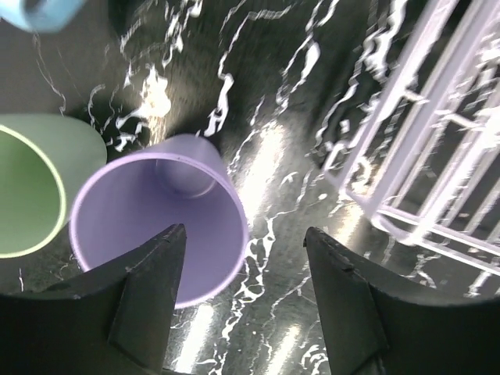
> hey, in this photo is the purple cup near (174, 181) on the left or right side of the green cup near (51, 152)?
right
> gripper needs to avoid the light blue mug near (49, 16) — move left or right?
right
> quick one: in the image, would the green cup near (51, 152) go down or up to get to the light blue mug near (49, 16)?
up
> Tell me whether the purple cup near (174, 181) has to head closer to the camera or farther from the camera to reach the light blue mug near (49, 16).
closer
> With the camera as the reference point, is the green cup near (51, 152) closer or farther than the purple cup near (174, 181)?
closer
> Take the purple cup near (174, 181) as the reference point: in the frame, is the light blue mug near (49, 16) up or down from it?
up
